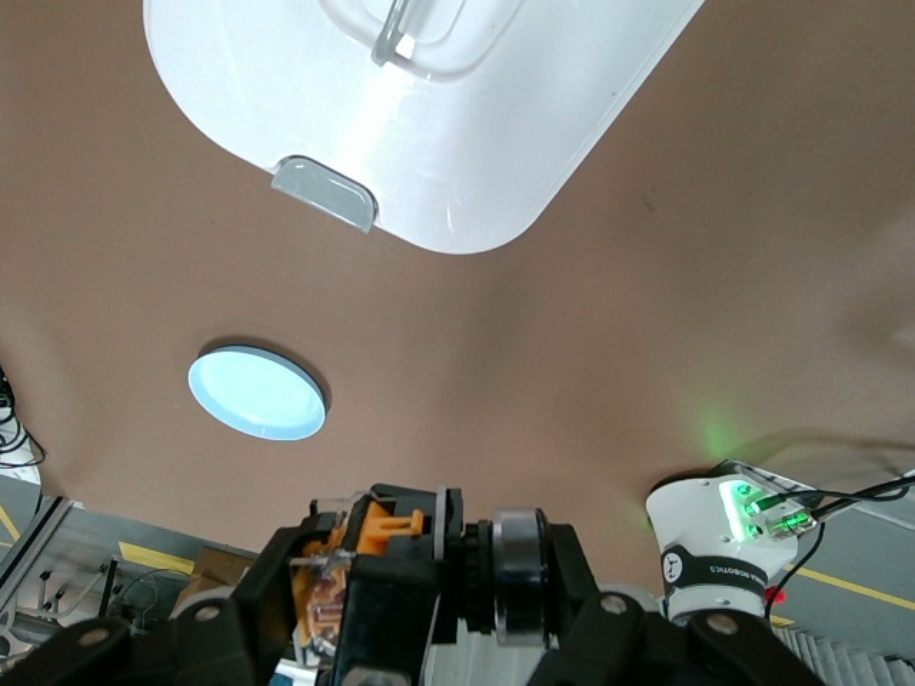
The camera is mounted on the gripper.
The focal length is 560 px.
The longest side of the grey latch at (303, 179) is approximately 0.061 meters.
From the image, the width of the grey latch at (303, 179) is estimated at 0.024 meters.
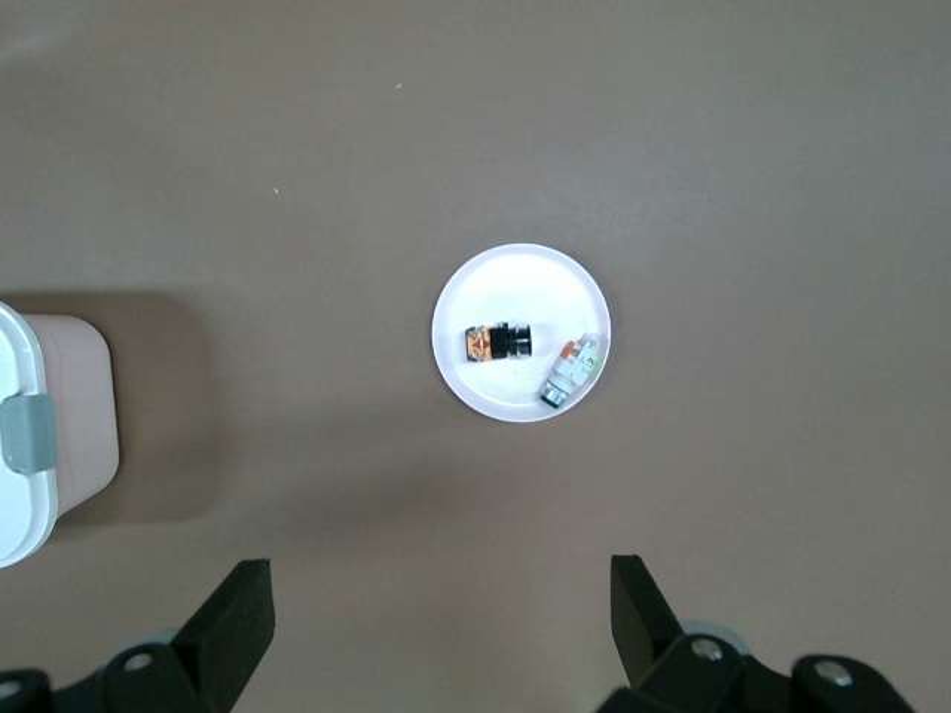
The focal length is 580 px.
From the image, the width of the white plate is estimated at 0.184 meters.
